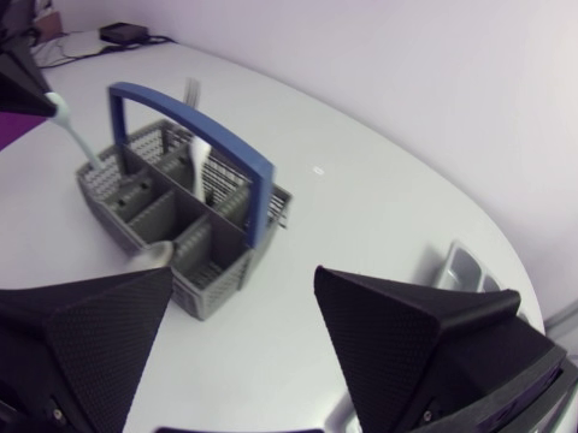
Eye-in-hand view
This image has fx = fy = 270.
Relative to the camera, the point at 169,60 sits at a depth of 28 inches.
As the crow flies, the point at 296,12 to the point at 384,162 is 18 inches.
The point at 296,12 lies at roughly 23 inches from the camera.
Comparing the point at 267,389 and the point at 17,182, the smaller distance from the camera belongs to the point at 267,389.
From where the picture was taken, the point at 431,274 is about 17 inches away.
Weighing the point at 214,359 against the point at 384,162 for camera distance, the nearer is the point at 214,359.
The 3D distance between the point at 214,359 and the point at 169,60 comes to 33 inches.
The real-world distance between the point at 267,389 and the point at 431,274 is approximately 13 inches.
